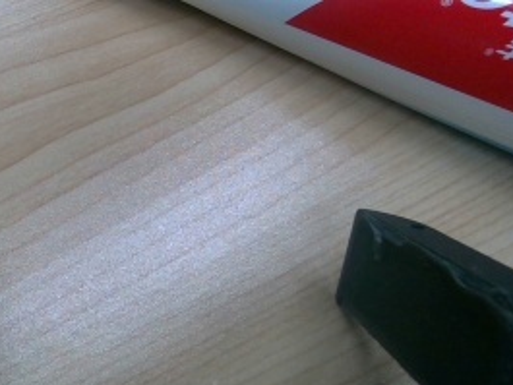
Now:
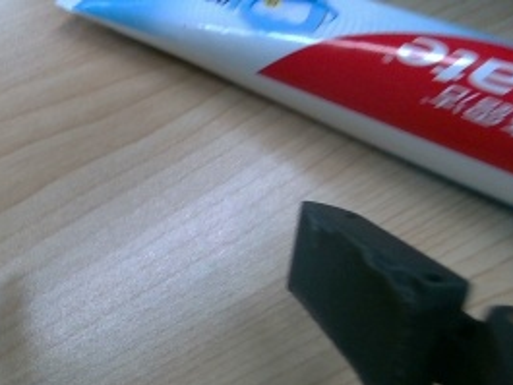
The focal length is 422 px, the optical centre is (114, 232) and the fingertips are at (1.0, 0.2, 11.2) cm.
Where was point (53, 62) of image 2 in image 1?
[52, 11]
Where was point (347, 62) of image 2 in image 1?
[396, 7]
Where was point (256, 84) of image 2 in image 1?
[284, 36]
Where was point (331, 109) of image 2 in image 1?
[373, 65]
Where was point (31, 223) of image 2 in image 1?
[22, 190]
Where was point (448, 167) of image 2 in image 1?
[507, 135]
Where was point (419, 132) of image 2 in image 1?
[480, 94]
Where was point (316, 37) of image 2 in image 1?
out of view
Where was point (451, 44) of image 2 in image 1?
out of view
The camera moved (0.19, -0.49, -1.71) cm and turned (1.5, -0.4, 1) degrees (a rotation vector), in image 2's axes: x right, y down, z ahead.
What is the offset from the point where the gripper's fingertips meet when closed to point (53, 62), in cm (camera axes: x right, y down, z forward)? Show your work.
In image 1: (52, 11)
Lens distortion: small
With the camera's turn undone = (52, 11) rotated by (-1.5, 0.4, -1) degrees = (52, 26)
Disparity in y = 26 - 62 = -36 px
Pixels from centre = 26 - 232 = -206 px
Depth = (focal length · move down - pixels from centre · move ahead) / disparity = (422 · (-0.49) - (-206) · (-1.71)) / (-36) = (-206.78 - 352.26) / (-36) = -559.04 / (-36) = 15.5 cm
Right of the camera = (x - centre x) · depth / focal length = (53 - 114) · 15.5 / 422 = -2.2 cm
Down from the camera = (y - centre y) · depth / focal length = (62 - 232) · 15.5 / 422 = -6.2 cm
From the fingertips = (right, down, depth) - fingertips = (-2.2, -6.2, 15.5) - (1.0, 0.2, 11.2) = (-3.2, -6.4, 4.3) cm
If I closed now, would that point be between the fingertips? no
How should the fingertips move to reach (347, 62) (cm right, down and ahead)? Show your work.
In image 1: (396, 7)
Lens distortion: small
With the camera's turn undone = (396, 7) rotated by (-1.5, 0.4, -1) degrees = (393, 15)
Disparity in y = 15 - 62 = -47 px
Pixels from centre = 15 - 232 = -217 px
Depth = (focal length · move down - pixels from centre · move ahead) / disparity = (422 · (-0.49) - (-217) · (-1.71)) / (-47) = (-206.78 - 371.07) / (-47) = -577.85 / (-47) = 12.3 cm
Right of the camera = (x - centre x) · depth / focal length = (347 - 114) · 12.3 / 422 = 6.8 cm
Down from the camera = (y - centre y) · depth / focal length = (62 - 232) · 12.3 / 422 = -5.0 cm
From the fingertips = (right, down, depth) - fingertips = (6.8, -5.0, 12.3) - (1.0, 0.2, 11.2) = (5.8, -5.2, 1.1) cm
If I closed now, would that point be between the fingertips? no
